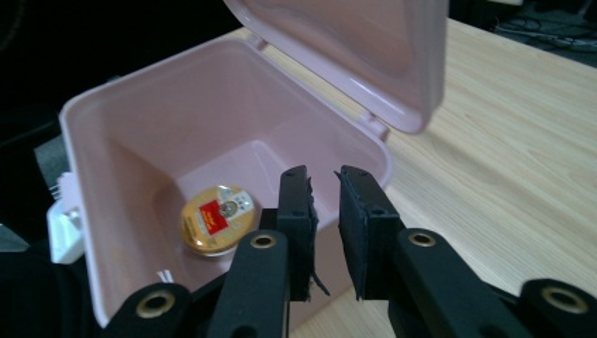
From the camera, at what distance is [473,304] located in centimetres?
5.2

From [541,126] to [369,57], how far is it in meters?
0.27

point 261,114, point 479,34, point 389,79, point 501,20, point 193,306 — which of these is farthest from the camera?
point 501,20

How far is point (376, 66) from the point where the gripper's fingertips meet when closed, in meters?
0.10

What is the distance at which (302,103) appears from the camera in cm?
23.6

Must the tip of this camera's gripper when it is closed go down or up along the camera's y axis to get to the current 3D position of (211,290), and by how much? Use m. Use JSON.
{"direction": "down", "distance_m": 0.020}

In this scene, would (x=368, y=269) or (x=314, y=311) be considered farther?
(x=314, y=311)

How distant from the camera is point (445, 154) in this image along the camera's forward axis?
32.0 cm

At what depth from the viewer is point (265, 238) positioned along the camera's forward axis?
0.237 ft

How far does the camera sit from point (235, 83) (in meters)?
0.31

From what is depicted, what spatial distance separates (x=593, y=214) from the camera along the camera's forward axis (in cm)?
25.8

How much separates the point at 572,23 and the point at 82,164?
2104mm

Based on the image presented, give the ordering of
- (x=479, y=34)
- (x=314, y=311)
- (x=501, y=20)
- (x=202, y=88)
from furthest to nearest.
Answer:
(x=501, y=20) → (x=479, y=34) → (x=202, y=88) → (x=314, y=311)

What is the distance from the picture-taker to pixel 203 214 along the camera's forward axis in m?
0.28

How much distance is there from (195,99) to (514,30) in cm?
181.0

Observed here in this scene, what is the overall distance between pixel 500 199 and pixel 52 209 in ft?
1.15

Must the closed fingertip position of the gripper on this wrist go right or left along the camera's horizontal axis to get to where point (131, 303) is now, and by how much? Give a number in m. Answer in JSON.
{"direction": "left", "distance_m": 0.040}

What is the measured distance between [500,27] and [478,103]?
1.57 m

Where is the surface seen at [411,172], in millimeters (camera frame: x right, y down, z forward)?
(116, 4, 310)

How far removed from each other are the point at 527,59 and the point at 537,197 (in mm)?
238

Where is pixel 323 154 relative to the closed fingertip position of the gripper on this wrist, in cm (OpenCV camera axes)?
(1.1, -1.8, 13.5)

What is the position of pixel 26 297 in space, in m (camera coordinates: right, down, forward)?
(-0.241, 0.114, 0.269)

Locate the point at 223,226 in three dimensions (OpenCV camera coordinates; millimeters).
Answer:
(-65, 50, 267)

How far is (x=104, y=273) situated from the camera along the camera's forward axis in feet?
0.47

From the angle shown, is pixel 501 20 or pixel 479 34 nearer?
pixel 479 34

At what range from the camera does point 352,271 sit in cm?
8.5

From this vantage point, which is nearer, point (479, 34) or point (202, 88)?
point (202, 88)
